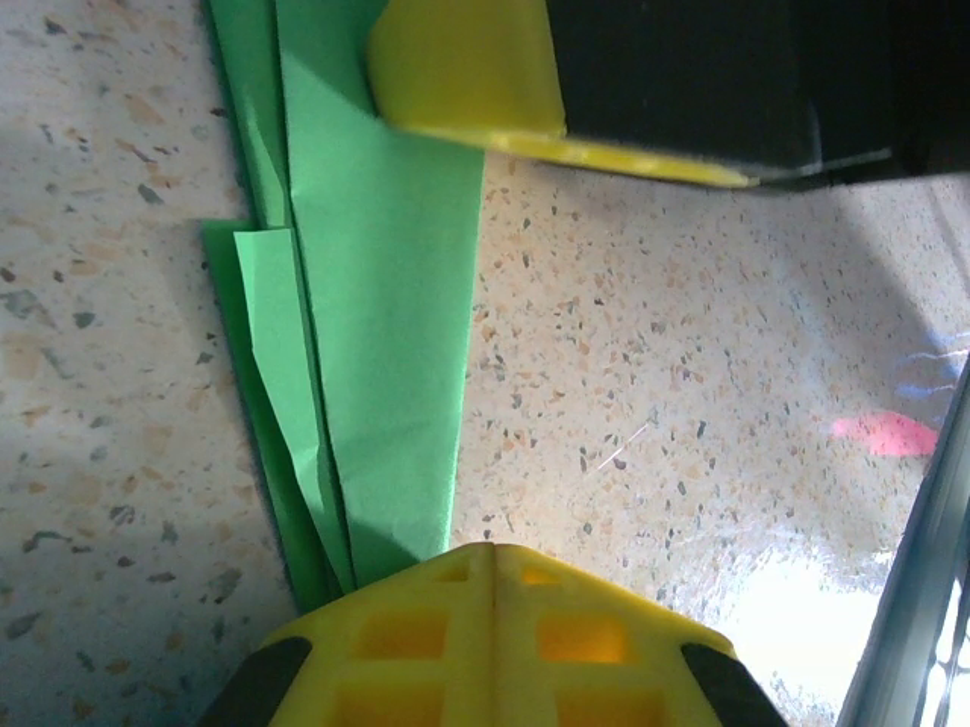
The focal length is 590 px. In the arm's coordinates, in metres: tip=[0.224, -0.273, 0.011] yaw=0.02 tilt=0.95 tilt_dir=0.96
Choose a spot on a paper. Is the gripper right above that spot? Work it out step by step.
Paper: pixel (387, 303)
Spot straight below the gripper: (464, 575)
Gap right in the image ≈ -0.018 m
Gap up in the image ≈ 0.042 m
Image right, in the arm's axes = (cos(yaw), sin(yaw)) = (cos(0.02), sin(0.02)) = (1.000, 0.020)
Image up, in the arm's axes = (-sin(yaw), cos(yaw)) = (-0.020, 1.000)
Move = gap right × image right + gap up × image up = -0.018 × (1.000, 0.020) + 0.042 × (-0.020, 1.000) = (-0.019, 0.042) m
Goal = tip + move = (0.224, -0.273) + (-0.019, 0.042) = (0.205, -0.231) m
Distance to move = √((-0.019)² + 0.042²) = 0.046 m
Lined up (within 0.02 m)? 0.046 ≥ 0.02, so no
